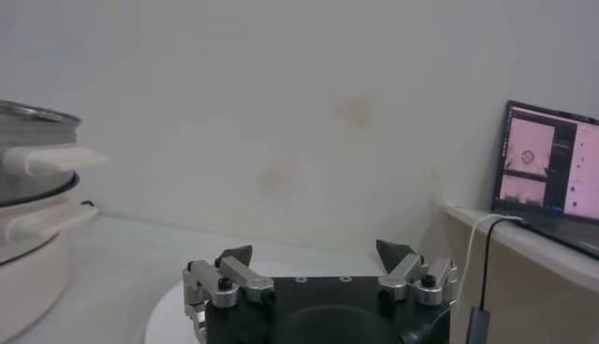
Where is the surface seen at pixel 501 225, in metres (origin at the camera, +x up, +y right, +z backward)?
(-0.091, 0.376, -0.577)

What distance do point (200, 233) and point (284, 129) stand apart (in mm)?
283

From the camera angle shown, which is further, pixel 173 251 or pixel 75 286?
pixel 173 251

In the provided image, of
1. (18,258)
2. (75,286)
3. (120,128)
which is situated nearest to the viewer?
(18,258)

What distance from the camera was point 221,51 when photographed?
61.7 cm

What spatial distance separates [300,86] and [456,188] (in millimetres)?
435

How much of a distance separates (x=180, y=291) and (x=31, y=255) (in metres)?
0.17

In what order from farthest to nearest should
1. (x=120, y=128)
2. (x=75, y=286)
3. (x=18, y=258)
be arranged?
(x=120, y=128)
(x=75, y=286)
(x=18, y=258)

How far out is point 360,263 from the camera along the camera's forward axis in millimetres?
680

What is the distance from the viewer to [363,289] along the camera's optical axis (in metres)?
0.16

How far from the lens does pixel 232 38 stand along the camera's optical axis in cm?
61.6

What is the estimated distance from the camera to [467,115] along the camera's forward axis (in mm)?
701

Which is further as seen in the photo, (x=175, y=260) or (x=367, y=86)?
(x=367, y=86)

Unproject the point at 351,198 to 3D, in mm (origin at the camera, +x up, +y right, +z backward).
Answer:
(-48, 113, -705)

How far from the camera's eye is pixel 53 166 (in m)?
0.27

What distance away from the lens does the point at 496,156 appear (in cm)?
72.6

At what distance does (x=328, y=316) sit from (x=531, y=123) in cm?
80.1

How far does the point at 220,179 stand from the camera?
26.04 inches

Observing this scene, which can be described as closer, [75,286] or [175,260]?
[75,286]

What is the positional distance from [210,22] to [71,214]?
0.46m

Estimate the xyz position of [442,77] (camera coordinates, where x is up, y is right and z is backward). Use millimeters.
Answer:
(223, 311, -679)

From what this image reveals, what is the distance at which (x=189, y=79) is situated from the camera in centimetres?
62.0

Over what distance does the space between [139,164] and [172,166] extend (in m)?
0.07
